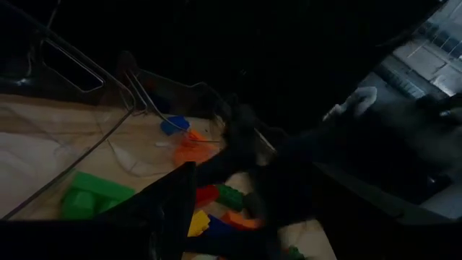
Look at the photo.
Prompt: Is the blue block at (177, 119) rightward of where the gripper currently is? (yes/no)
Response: no

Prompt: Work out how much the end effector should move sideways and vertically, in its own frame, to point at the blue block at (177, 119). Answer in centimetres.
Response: 13.4 centimeters left and 9.4 centimeters down

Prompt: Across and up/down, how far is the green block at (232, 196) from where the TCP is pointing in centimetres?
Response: 1.2 centimeters left and 20.5 centimeters down

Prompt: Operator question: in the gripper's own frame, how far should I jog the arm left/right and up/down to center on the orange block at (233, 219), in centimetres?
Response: 0.9 centimeters left and 20.4 centimeters down

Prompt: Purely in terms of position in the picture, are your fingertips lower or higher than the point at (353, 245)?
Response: higher

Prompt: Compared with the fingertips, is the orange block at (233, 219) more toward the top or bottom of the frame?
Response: bottom

